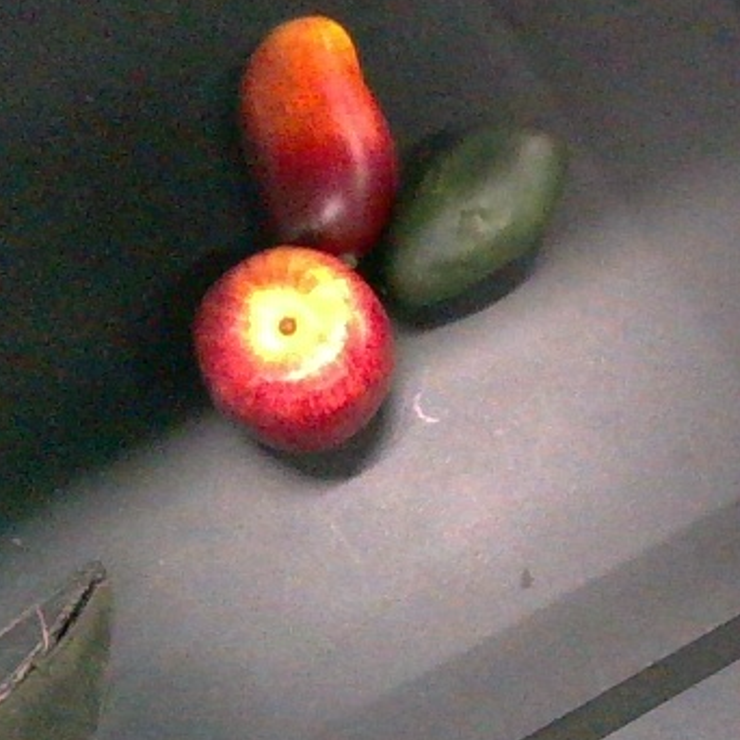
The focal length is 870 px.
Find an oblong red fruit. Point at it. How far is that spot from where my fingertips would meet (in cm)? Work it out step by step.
Where the fingertips would meet: at (464, 602), depth ≈ 10.0 cm
Oblong red fruit: at (316, 137), depth ≈ 34.6 cm
Forward = object depth - fingertip depth = 34.6 - 10.0 = 24.6 cm
Right of the fingertips ≈ -4.0 cm
Down from the fingertips ≈ -13.1 cm
Distance = √(forward² + right² + down²) = √(24.6² + (-4.0)² + (-13.1)²) = 28.2 cm
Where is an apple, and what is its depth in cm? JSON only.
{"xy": [295, 345], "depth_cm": 30.3}
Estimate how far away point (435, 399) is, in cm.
35.0
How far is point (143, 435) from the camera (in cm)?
35.2
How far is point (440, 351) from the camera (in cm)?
35.6
